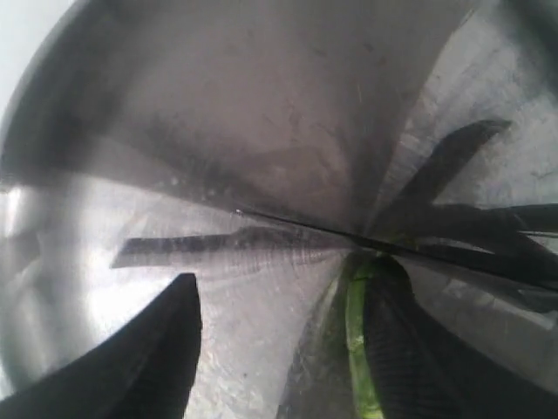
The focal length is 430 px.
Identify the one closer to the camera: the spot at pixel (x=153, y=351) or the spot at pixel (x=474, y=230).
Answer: the spot at pixel (x=153, y=351)
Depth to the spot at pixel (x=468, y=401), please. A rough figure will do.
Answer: 63 millimetres
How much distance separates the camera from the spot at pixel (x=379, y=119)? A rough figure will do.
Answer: 167 millimetres
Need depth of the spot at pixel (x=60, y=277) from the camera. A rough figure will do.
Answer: 158 millimetres
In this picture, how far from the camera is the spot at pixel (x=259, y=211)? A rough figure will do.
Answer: 165 millimetres
